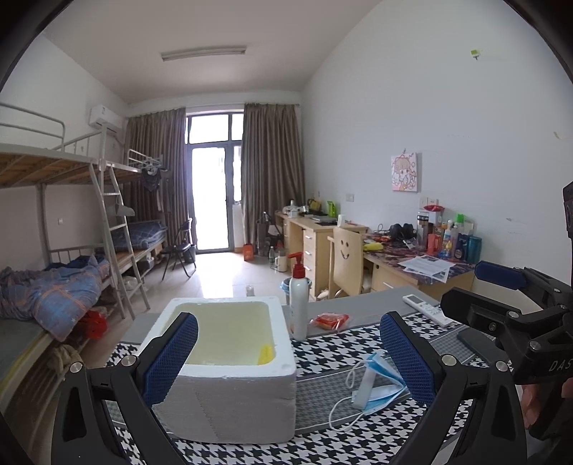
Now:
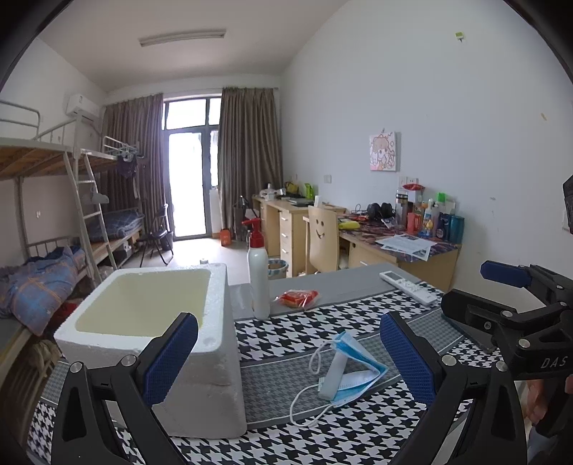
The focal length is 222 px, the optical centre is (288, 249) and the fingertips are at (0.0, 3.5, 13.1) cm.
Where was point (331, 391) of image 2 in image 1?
[362, 401]
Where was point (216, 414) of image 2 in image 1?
[275, 422]
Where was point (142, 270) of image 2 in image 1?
[199, 300]
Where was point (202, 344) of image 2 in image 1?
[280, 369]
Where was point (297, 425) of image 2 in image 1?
[335, 430]
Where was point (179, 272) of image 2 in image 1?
[238, 304]
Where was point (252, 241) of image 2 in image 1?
[291, 270]
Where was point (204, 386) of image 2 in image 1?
[275, 400]
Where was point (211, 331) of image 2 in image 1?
[285, 358]
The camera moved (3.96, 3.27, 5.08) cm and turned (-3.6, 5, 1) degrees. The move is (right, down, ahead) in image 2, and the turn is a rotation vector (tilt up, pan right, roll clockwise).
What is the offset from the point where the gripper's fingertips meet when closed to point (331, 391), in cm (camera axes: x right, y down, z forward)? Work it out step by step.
Match in image 1: (362, 401)
Lens distortion: too large to triangulate
Estimated depth ≈ 24.0 cm
Right of the camera ≈ 5.6 cm
Down from the camera ≈ 18.4 cm
Offset = (right, down, depth) - fingertips = (5.6, 18.4, 24.0) - (0.0, 3.5, 13.1) = (5.6, 14.9, 10.9) cm
Between the fingers? no
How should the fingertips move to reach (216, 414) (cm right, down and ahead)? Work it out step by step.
Match in image 1: (275, 422)
Lens distortion: too large to triangulate
Estimated depth ≈ 15.7 cm
Right of the camera ≈ -6.8 cm
Down from the camera ≈ 15.5 cm
Offset = (right, down, depth) - fingertips = (-6.8, 15.5, 15.7) - (0.0, 3.5, 13.1) = (-6.8, 12.0, 2.6) cm
Between the fingers? no
